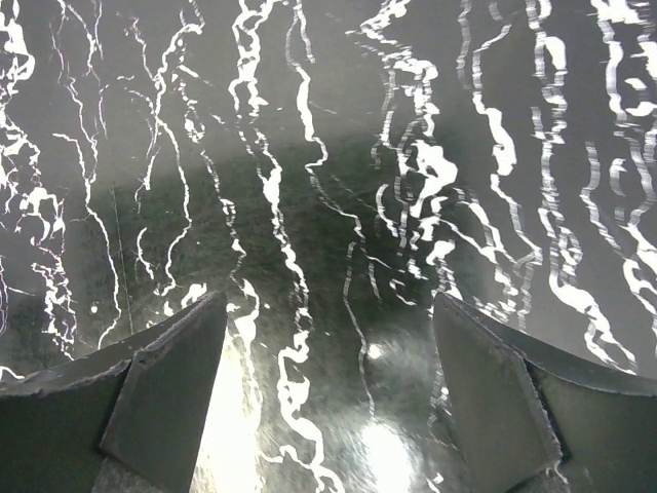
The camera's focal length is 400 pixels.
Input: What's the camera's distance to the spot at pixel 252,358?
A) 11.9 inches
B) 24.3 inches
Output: A
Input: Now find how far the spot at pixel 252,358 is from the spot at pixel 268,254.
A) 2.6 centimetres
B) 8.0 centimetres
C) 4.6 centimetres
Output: B
